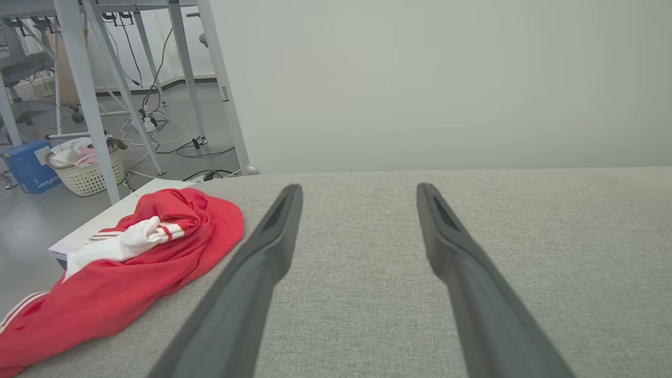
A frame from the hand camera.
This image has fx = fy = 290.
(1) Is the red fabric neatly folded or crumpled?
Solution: The red fabric is crumpled.
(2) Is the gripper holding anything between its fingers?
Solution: No, nothing.
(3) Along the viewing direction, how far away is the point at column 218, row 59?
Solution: It's about 636 millimeters away.
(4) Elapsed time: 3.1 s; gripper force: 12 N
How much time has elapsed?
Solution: 3.1 s
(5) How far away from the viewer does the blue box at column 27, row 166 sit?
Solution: 1235 millimeters.
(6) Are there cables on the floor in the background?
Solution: Yes, some cables are lying on the floor in the background.
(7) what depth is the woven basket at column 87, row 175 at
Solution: Close to 1175 millimeters.
